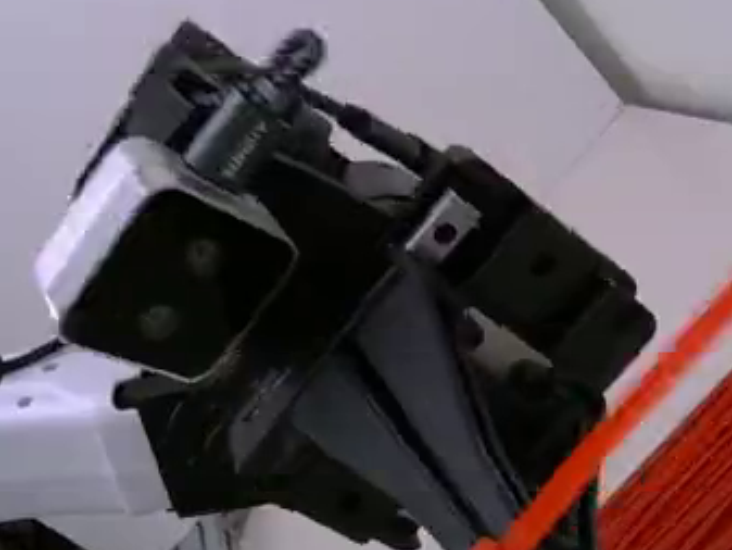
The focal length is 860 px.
The distance between the lens and the surface at x=331, y=470 is 22.1 cm.
The distance between the lens and the surface at x=366, y=233 is 21.6 cm.
The distance between the lens and the surface at x=111, y=461 is 30.3 cm.
The distance between the lens and the surface at x=531, y=129 is 94.1 cm.
The distance between the lens and the surface at x=665, y=277 is 72.0 cm.
The distance between the lens and the surface at x=240, y=440 is 21.8 cm.
